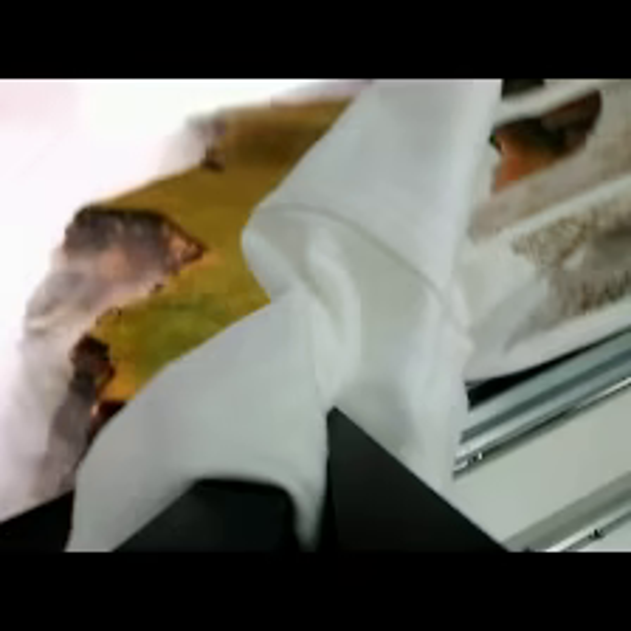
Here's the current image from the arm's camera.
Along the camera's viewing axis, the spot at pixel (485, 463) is 49.2 cm out.
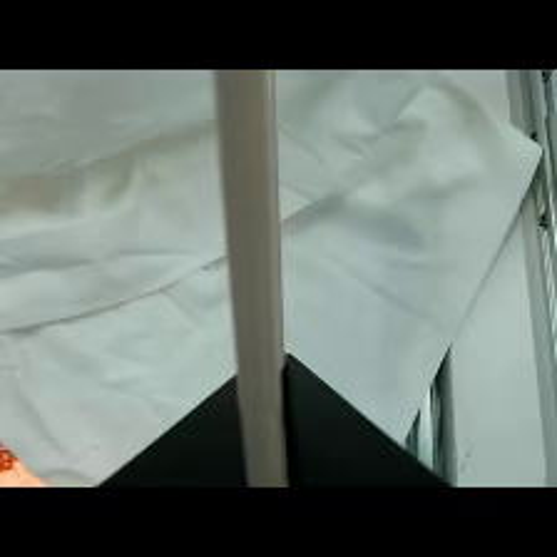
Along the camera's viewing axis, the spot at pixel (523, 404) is 38.2 cm out.
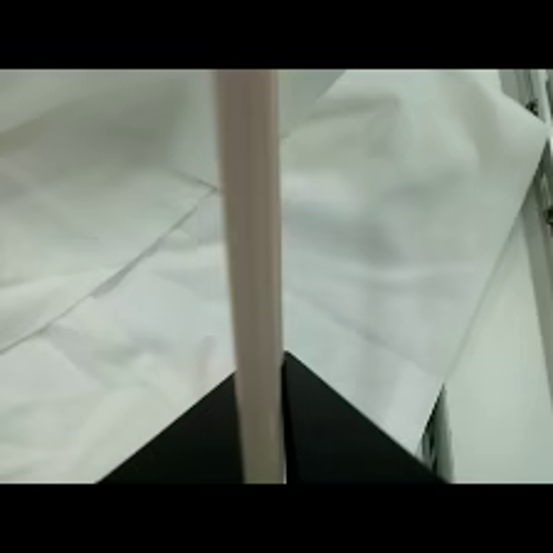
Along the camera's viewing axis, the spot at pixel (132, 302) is 28.0 cm out.
